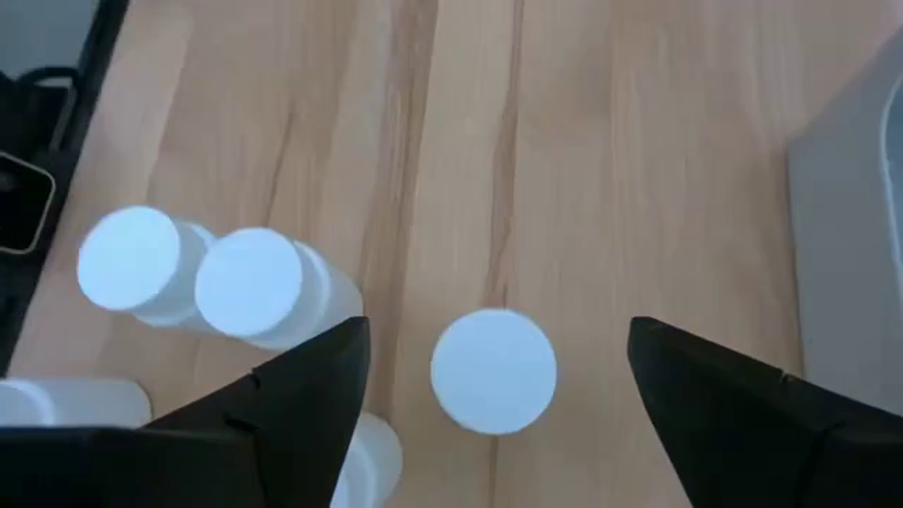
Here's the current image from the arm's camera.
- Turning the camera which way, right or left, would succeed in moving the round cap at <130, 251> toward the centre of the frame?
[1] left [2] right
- 1
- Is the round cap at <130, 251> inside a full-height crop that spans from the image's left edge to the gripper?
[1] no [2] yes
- 2
